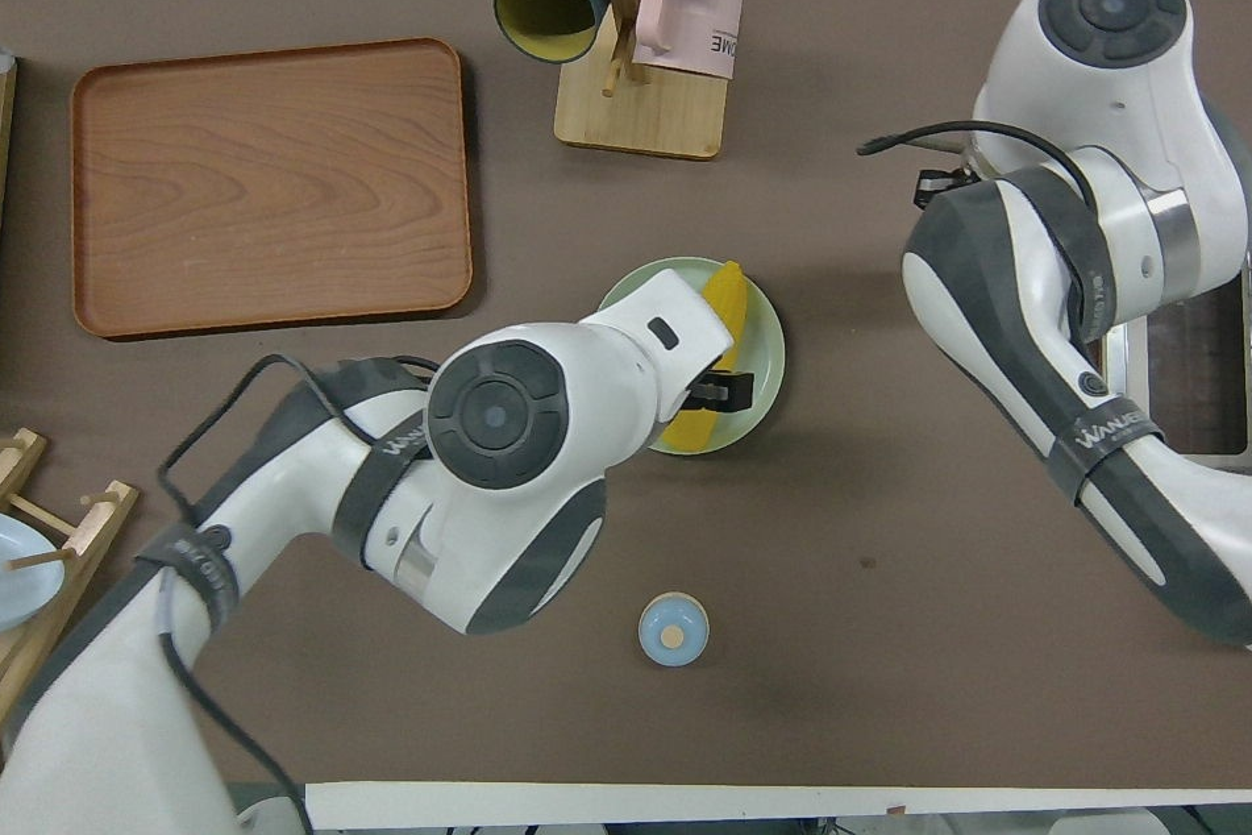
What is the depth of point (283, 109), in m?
0.871
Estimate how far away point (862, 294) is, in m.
0.856
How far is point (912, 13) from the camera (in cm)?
88.3
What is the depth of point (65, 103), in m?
0.870
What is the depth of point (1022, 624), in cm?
83.7
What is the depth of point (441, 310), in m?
0.845
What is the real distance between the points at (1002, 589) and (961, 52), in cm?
51.7
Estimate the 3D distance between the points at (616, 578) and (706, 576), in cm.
8.3
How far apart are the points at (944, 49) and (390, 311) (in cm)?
59.1
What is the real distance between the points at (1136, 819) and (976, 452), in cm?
40.1
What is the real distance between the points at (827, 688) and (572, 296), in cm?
43.3
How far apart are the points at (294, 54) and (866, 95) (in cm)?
55.6
